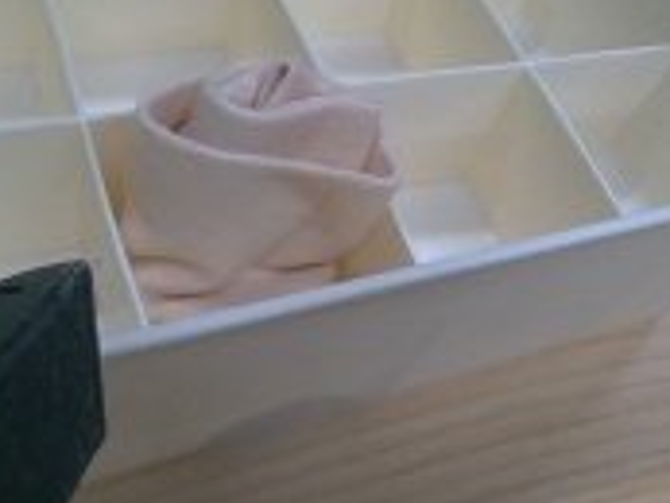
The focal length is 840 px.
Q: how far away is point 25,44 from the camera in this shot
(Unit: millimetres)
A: Approx. 232 mm.
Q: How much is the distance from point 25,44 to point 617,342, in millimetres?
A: Approx. 186 mm.
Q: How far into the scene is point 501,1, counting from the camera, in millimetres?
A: Approx. 294 mm.
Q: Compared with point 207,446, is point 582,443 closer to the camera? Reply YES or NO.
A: NO.
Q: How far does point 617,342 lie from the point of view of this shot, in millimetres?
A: Approx. 241 mm.
